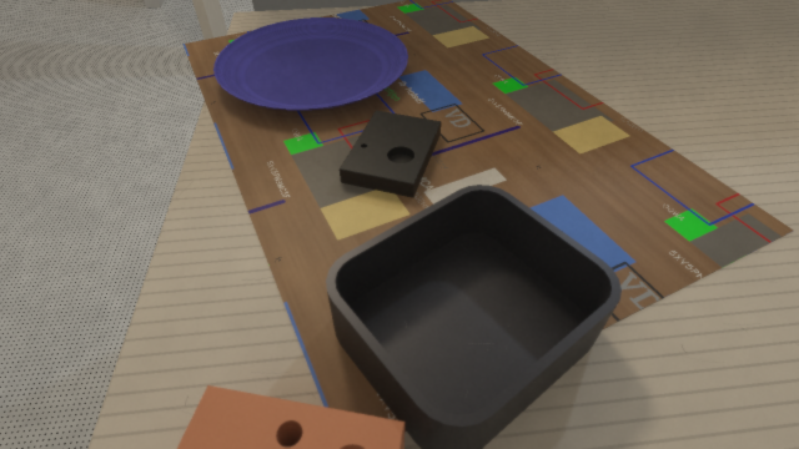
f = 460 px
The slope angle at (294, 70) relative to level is 0 deg.
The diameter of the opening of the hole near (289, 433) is 11 mm.
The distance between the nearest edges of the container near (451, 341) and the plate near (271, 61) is 165 mm.
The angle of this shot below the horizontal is 46 deg.
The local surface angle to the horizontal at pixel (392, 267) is 90 deg.
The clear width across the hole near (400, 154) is 21 mm.
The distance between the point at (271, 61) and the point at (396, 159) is 213 mm.
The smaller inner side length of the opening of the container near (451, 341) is 101 mm.
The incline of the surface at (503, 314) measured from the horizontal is 0 deg.
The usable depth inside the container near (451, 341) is 39 mm.
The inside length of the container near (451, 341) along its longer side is 119 mm.
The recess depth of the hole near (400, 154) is 7 mm.
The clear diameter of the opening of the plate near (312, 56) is 189 mm.
